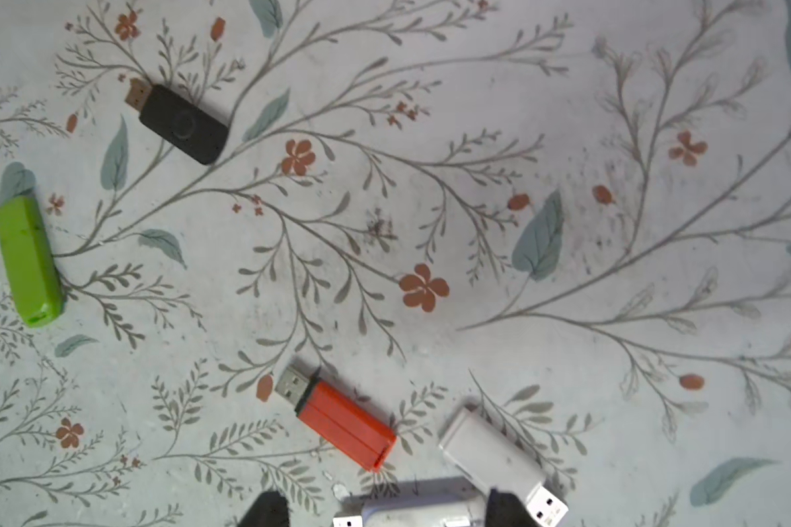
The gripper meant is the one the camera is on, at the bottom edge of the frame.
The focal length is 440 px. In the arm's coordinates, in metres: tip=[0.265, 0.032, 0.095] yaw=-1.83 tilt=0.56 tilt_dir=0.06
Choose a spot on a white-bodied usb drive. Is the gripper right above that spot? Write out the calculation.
White-bodied usb drive: pixel (492, 457)
Spot straight below the gripper: (430, 417)
Offset right in the picture ≈ 0.025 m
Offset up in the picture ≈ -0.011 m
Picture right, in the arm's axes = (cos(yaw), sin(yaw)) = (cos(-1.83), sin(-1.83)) = (-0.256, -0.967)
Picture up, in the arm's axes = (-sin(yaw), cos(yaw)) = (0.967, -0.256)
Move = offset right · picture right + offset up · picture up = 0.025 · (-0.256, -0.967) + (-0.011) · (0.967, -0.256) = (-0.017, -0.021) m
New position = tip + move = (0.265, 0.032) + (-0.017, -0.021) = (0.248, 0.011) m
Distance to move = √((-0.017)² + (-0.021)²) = 0.027 m
Lined up (within 0.02 m)? 0.027 ≥ 0.02, so no
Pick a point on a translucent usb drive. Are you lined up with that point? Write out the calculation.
Translucent usb drive: pixel (411, 525)
Spot straight below the gripper: (430, 417)
Offset right in the picture ≈ -0.006 m
Offset up in the picture ≈ -0.036 m
Picture right, in the arm's axes = (cos(yaw), sin(yaw)) = (cos(-1.83), sin(-1.83)) = (-0.256, -0.967)
Picture up, in the arm's axes = (-sin(yaw), cos(yaw)) = (0.967, -0.256)
Move = offset right · picture right + offset up · picture up = -0.006 · (-0.256, -0.967) + (-0.036) · (0.967, -0.256) = (-0.033, 0.015) m
New position = tip + move = (0.265, 0.032) + (-0.033, 0.015) = (0.232, 0.047) m
Distance to move = √((-0.033)² + 0.015²) = 0.036 m
Lined up (within 0.02 m)? 0.036 ≥ 0.02, so no
